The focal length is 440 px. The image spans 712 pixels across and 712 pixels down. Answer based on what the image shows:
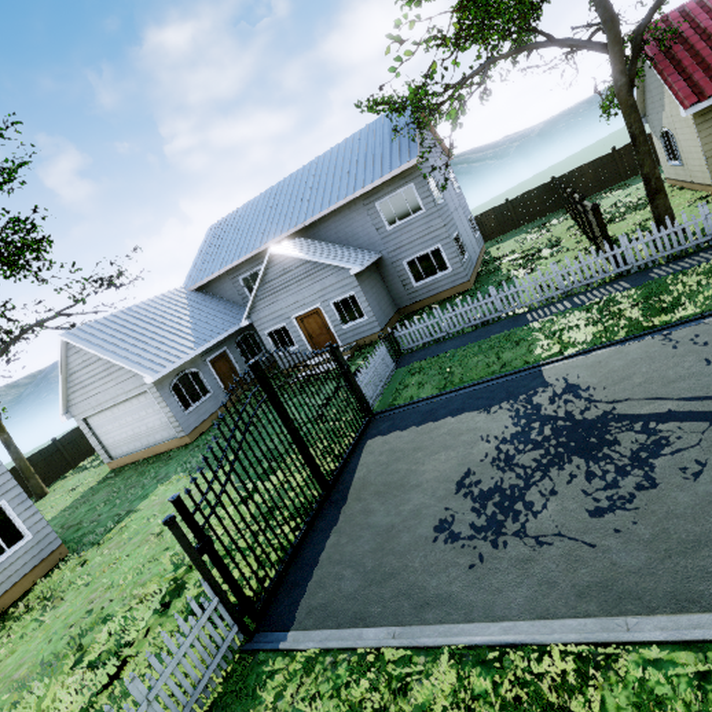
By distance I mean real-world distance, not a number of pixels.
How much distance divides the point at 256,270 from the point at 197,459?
11328 mm

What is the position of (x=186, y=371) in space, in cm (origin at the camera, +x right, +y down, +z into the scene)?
(-774, 66, 2012)

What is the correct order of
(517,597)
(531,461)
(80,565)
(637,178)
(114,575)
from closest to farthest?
(517,597) → (531,461) → (114,575) → (80,565) → (637,178)

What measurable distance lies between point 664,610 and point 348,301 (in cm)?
1623

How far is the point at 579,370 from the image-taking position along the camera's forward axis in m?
9.76

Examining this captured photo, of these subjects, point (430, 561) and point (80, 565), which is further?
point (80, 565)

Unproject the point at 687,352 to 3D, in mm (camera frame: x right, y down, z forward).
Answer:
(6382, -89, 8427)

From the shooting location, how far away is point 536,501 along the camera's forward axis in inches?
270

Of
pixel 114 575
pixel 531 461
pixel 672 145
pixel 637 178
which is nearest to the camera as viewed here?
pixel 531 461

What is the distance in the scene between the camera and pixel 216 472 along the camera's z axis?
765 centimetres

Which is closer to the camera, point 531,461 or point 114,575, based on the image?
point 531,461

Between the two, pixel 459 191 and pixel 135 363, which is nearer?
pixel 135 363

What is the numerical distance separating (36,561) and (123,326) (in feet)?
34.7

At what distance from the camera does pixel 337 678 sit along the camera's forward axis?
5.78 m

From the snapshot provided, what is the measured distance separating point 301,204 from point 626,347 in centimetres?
1749

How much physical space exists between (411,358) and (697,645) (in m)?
12.0

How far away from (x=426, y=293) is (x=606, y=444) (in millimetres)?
14867

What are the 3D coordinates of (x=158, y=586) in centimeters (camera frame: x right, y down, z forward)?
(-430, 498, 979)

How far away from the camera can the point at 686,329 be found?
9233mm

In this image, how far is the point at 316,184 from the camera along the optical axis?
22.8 metres

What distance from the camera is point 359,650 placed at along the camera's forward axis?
19.5 feet

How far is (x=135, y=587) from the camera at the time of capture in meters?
10.1

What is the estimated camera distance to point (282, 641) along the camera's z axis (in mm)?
6843
